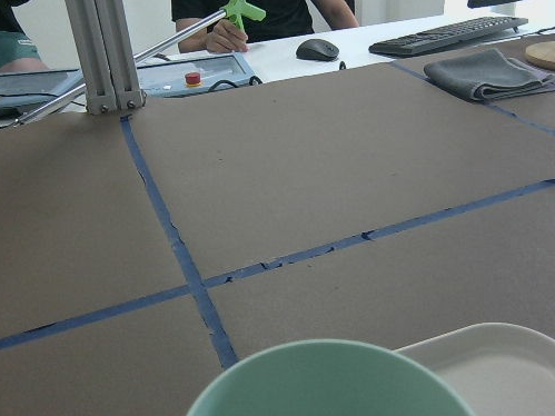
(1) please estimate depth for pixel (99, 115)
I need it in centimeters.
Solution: 64.2
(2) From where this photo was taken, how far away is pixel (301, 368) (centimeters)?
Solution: 18.1
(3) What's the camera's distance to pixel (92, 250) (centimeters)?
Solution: 38.7
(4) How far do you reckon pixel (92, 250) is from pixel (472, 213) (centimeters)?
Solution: 29.1
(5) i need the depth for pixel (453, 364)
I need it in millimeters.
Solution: 267
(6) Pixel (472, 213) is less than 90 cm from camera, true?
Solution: Yes
